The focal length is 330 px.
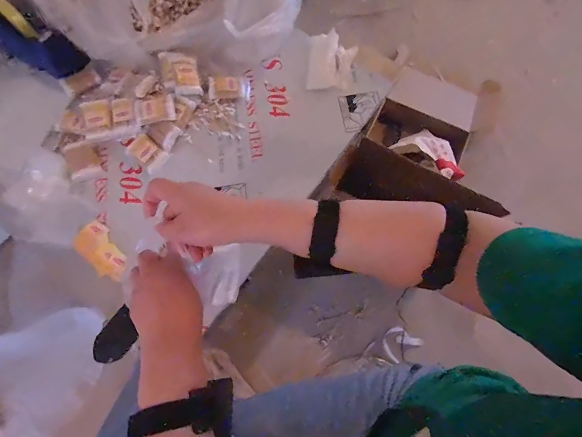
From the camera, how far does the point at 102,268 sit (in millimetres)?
588

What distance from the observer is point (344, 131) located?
703mm

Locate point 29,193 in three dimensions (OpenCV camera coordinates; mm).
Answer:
(-500, -47, 630)

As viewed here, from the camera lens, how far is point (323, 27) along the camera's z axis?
1702 millimetres

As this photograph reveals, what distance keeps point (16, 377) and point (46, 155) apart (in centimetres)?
71.8

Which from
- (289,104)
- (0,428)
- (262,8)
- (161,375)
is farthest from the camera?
(0,428)

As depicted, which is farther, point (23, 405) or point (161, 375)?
point (23, 405)

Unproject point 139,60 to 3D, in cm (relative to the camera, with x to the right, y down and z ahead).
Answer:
(-31.6, -32.7, 68.5)

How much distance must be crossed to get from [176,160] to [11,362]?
2.728 feet

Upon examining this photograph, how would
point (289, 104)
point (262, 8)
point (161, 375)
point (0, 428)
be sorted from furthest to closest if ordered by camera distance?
point (0, 428) > point (289, 104) > point (262, 8) > point (161, 375)

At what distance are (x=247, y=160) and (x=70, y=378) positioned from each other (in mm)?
891

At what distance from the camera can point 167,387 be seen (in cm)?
30.8

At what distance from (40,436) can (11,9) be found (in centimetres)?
108.0

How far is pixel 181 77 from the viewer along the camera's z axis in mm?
659

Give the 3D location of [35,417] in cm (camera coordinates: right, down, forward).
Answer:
(-73.1, 57.0, 94.5)

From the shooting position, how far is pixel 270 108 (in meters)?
0.721

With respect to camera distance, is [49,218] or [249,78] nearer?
[49,218]

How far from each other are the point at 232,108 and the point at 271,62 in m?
0.146

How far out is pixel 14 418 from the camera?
924 millimetres

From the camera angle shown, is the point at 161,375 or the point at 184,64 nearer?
the point at 161,375

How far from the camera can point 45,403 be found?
0.963 metres

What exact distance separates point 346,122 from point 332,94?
0.219ft

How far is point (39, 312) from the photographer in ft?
3.272
